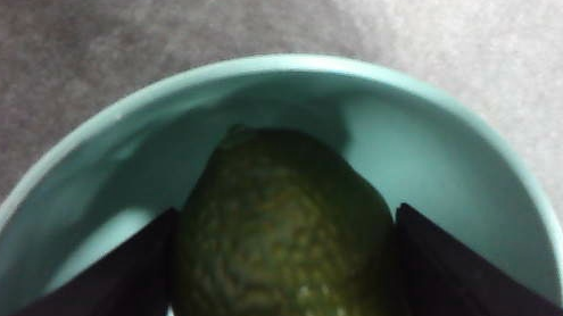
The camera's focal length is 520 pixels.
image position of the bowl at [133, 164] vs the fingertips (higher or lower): higher
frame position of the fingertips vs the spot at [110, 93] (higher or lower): lower
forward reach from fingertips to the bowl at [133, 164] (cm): 1.4
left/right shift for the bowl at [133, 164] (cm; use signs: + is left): 4.1
